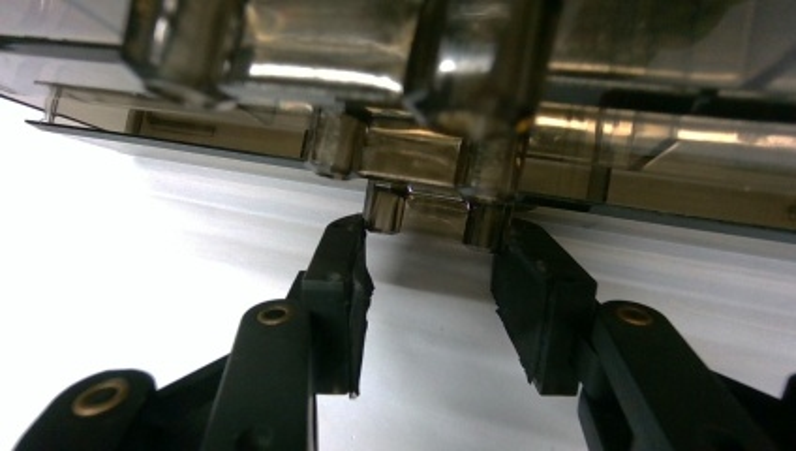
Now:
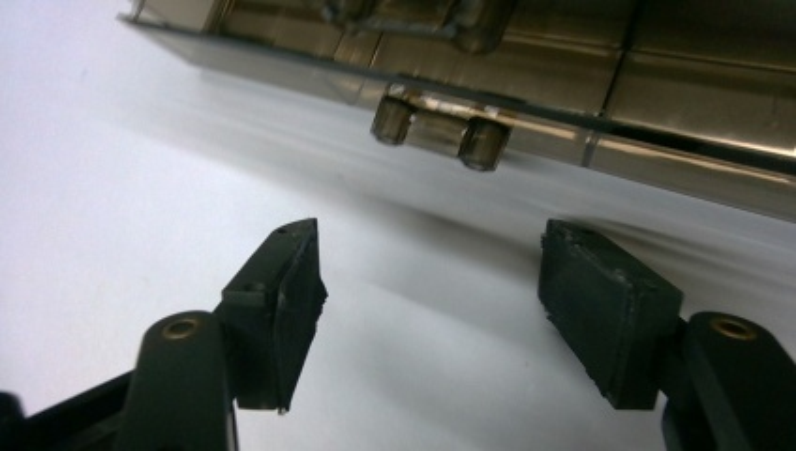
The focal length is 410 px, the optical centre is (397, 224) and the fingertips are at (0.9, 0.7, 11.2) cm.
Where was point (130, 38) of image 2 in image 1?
[47, 136]
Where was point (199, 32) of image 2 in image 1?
[124, 134]
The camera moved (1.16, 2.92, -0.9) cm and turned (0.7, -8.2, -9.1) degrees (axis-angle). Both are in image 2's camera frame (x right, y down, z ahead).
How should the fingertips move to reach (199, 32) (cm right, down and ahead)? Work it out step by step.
Same point in image 1: (124, 134)
Lens distortion: small
Without the rotation = (124, 134) rotated by (-0.7, 8.2, 9.1) degrees = (218, 112)
Shift in y = 112 - 32 = 80 px
Pixels from centre = 112 - 224 = -112 px
Depth = (focal length * move down - pixels from centre * move ahead) / shift = (410 * 2.92 - (-112) * (-0.9)) / 80 = (1197.2 - 100.8) / 80 = 1096.4 / 80 = 13.7 cm
Right of the camera = (x - centre x) * depth / focal length = (199 - 397) * 13.7 / 410 = -6.6 cm
Down from the camera = (y - centre y) * depth / focal length = (32 - 224) * 13.7 / 410 = -6.4 cm
Offset = (right, down, depth) - fingertips = (-6.6, -6.4, 13.7) - (0.9, 0.7, 11.2) = (-7.5, -7.1, 2.5) cm
Would closing now pinch that exact spot? no
